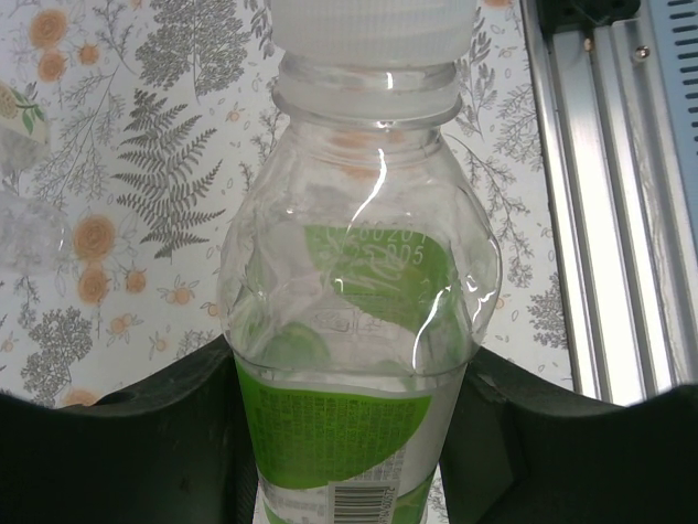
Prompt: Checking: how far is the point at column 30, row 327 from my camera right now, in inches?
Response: 14.2 inches

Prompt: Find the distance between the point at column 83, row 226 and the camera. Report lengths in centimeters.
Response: 36.9 centimeters

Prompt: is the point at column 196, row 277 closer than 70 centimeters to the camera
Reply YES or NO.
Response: YES

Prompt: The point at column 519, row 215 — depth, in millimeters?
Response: 322 millimeters

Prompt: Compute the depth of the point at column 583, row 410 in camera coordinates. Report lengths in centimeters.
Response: 6.8 centimeters

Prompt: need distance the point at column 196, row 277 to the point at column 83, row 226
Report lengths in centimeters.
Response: 11.7 centimeters

